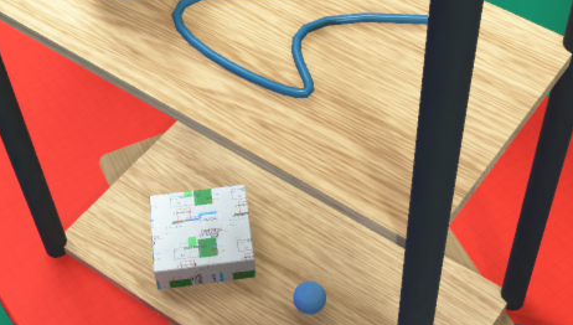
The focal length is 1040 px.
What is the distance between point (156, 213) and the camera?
0.856 meters

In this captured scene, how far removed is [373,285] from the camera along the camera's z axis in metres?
0.839

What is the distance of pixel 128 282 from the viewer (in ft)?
2.788

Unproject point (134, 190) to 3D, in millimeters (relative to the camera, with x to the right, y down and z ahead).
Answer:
(-131, 24, 906)

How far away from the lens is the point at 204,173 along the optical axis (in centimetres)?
91.5

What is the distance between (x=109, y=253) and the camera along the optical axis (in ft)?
2.845

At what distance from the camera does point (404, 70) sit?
0.596 metres

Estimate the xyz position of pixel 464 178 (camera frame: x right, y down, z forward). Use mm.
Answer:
(94, 8, 548)

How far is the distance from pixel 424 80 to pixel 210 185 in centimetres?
50.7

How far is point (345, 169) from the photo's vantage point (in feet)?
1.818

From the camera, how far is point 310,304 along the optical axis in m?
0.807

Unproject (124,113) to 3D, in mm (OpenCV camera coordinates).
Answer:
(-150, -46, 973)

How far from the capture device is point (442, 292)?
2.735 ft
